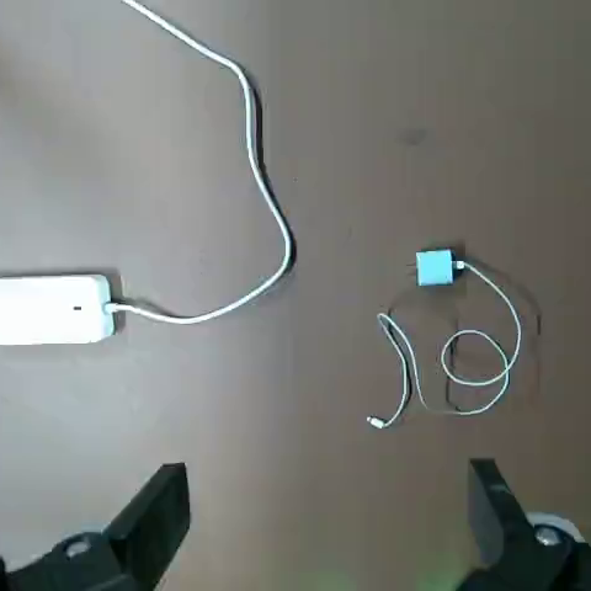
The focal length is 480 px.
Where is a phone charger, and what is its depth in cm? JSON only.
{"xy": [14, 310], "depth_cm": 61.9}
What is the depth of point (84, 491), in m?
0.689
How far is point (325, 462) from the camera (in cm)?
67.3
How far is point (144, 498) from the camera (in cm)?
11.7
